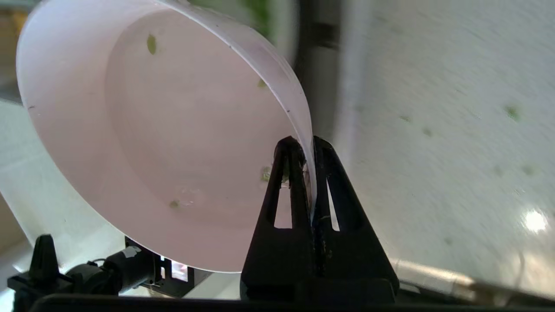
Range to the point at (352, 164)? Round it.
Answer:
Around 35 cm.
